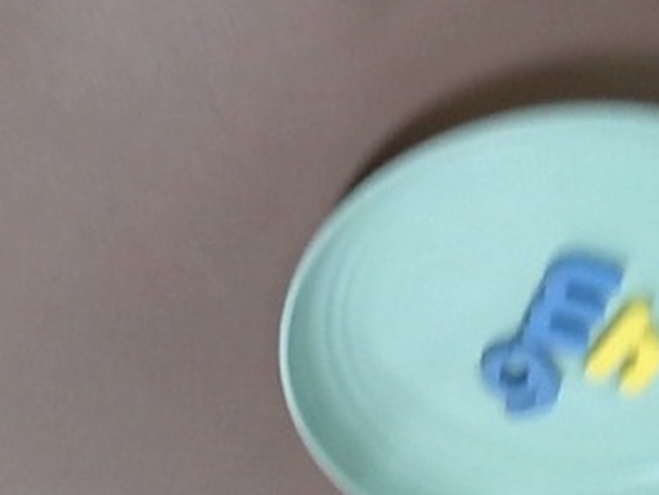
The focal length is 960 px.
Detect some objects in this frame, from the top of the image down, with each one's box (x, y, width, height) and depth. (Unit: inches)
1. blue plastic letter: [521, 254, 101, 98], 13.0 in
2. blue plastic letter: [482, 337, 79, 77], 13.8 in

